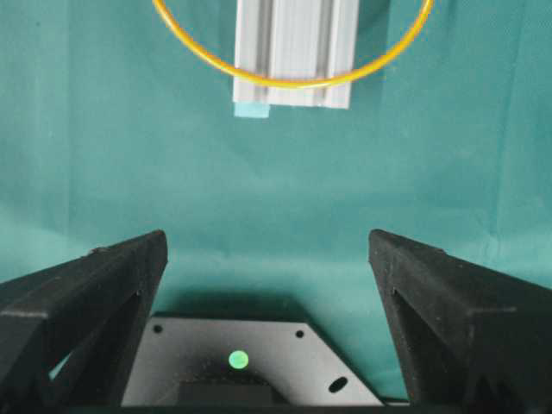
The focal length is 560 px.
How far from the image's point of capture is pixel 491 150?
342 millimetres

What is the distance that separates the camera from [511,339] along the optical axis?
8.2 cm

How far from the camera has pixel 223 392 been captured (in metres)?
0.33

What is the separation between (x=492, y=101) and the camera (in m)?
0.33

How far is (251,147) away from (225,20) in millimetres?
72

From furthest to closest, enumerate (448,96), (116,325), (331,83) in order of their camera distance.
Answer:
(448,96)
(331,83)
(116,325)

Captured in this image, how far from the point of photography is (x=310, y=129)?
13.02 inches

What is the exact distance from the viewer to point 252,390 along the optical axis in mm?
341

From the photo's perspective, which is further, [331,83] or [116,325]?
[331,83]

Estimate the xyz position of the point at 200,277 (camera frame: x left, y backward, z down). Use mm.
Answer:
(45, -354, 39)

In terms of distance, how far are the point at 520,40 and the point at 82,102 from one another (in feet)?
0.83

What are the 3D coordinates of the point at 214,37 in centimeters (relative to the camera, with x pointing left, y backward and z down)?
(3.2, -30.8, -9.8)

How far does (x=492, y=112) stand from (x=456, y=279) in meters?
0.26

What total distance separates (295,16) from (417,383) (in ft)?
0.68

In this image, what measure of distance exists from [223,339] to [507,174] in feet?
0.66

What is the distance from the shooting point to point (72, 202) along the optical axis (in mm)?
333

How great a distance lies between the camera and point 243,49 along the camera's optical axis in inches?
11.30

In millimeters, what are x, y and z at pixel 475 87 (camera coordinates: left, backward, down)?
(-119, -329, -75)

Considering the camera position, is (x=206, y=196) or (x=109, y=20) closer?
(x=109, y=20)

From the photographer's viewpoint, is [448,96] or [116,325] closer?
[116,325]

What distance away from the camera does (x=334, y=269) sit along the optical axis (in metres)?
0.36

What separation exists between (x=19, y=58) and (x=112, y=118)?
58 millimetres

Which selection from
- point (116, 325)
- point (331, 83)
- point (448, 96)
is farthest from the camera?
point (448, 96)
